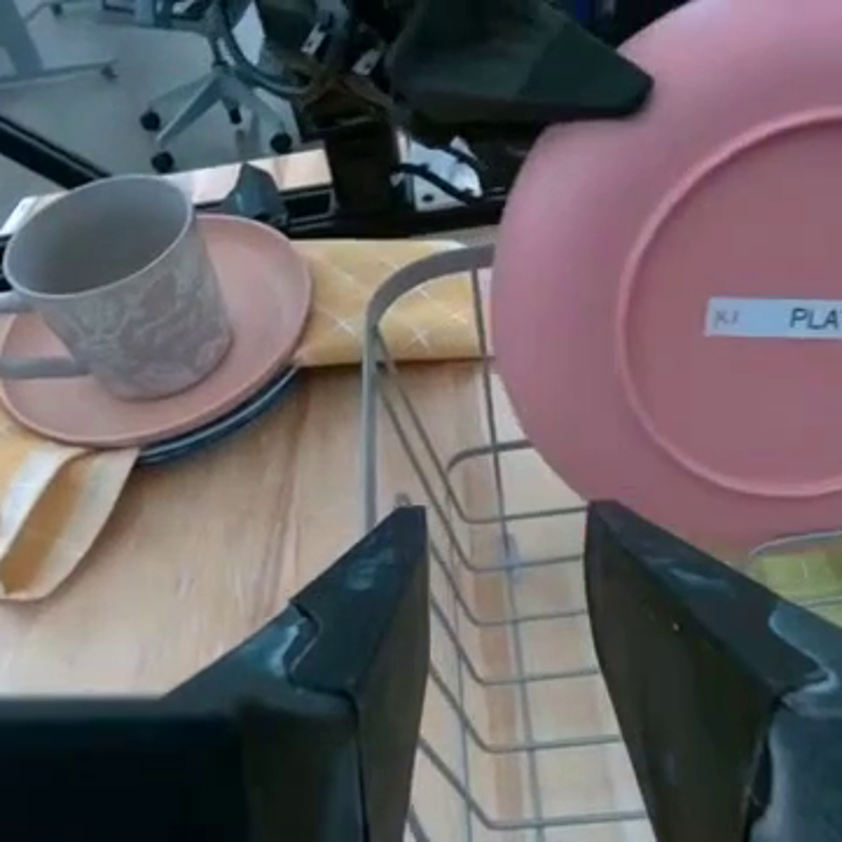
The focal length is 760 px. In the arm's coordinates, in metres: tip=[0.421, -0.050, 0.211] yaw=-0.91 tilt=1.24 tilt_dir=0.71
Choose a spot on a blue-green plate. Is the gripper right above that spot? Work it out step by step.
Blue-green plate: pixel (218, 433)
Spot straight below the gripper: below the image
Gap right in the image ~ -0.153 m
Gap up in the image ~ 0.251 m
Image right, in the arm's axes = (cos(yaw), sin(yaw)) = (cos(-0.91), sin(-0.91)) = (0.614, -0.790)
Image up, in the arm's axes = (-sin(yaw), cos(yaw)) = (0.790, 0.614)
Move = gap right * image right + gap up * image up = -0.153 * (0.614, -0.790) + 0.251 * (0.790, 0.614) = (0.104, 0.275) m
New position = tip + move = (0.421, -0.050) + (0.104, 0.275) = (0.525, 0.225) m
Length of the move = sqrt(0.104**2 + 0.275**2) = 0.294 m
Lined up (within 0.02 m)? 0.294 >= 0.02, so no
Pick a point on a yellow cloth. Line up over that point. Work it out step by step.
Yellow cloth: pixel (33, 478)
Spot straight below the gripper: below the image
Gap right in the image ~ -0.234 m
Gap up in the image ~ 0.204 m
Image right, in the arm's axes = (cos(yaw), sin(yaw)) = (cos(-0.91), sin(-0.91)) = (0.614, -0.790)
Image up, in the arm's axes = (-sin(yaw), cos(yaw)) = (0.790, 0.614)
Move = gap right * image right + gap up * image up = -0.234 * (0.614, -0.790) + 0.204 * (0.790, 0.614) = (0.017, 0.310) m
New position = tip + move = (0.421, -0.050) + (0.017, 0.310) = (0.438, 0.260) m
Length of the move = sqrt(0.017**2 + 0.310**2) = 0.310 m
Lined up already (within 0.02 m)? 0.310 >= 0.02, so no
